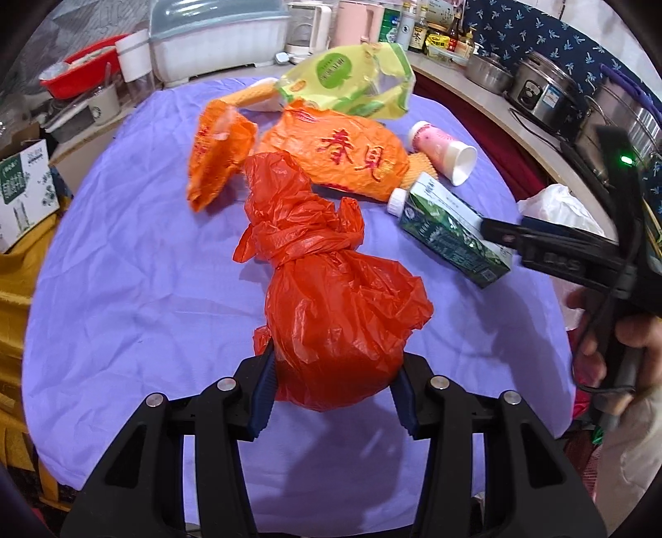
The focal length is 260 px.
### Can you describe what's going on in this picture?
Two black gripper jaws reach toward a bag on a cloth-covered round table holding packages and containers, while a person's hand holds a black device at the right and kitchenware sits in the background.

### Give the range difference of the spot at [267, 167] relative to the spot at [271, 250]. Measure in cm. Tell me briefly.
2.0 centimetres more distance.

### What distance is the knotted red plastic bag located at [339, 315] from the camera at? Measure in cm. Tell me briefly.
Somewhere near 9.5 centimetres.

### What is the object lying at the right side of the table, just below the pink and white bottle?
a green and white carton

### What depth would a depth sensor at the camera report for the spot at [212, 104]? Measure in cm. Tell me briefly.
Close to 21.0 centimetres.

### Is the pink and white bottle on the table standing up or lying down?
It is lying on its side.

